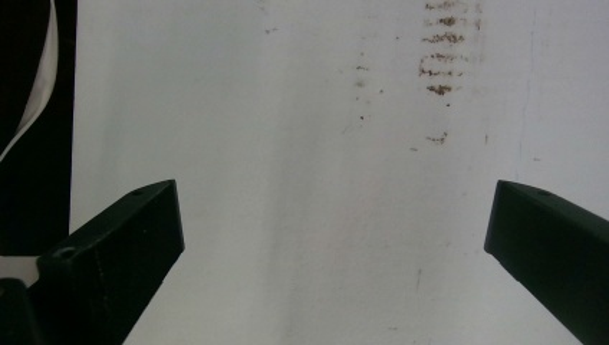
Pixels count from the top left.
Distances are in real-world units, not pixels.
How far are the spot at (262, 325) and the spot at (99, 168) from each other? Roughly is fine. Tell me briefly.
roughly 15 cm

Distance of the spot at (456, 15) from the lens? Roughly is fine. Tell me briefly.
Approximately 21 cm.

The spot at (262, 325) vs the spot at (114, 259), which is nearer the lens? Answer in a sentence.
The closer one is the spot at (114, 259).

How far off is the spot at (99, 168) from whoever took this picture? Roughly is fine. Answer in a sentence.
The camera is 20 cm from the spot at (99, 168).

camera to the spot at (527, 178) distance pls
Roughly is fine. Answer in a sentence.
It's 22 cm away.

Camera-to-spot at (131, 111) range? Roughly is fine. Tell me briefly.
Roughly 20 cm.

